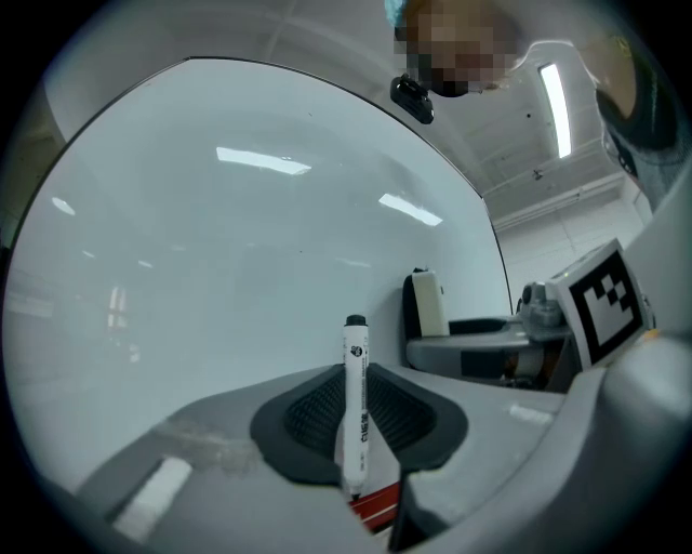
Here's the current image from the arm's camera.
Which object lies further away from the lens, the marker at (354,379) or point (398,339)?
Point (398,339).
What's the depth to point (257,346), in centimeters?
Approximately 11.4 cm.
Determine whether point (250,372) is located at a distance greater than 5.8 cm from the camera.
Yes.
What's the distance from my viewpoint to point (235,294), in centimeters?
Approximately 11.5 cm.
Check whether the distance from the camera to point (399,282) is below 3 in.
No.
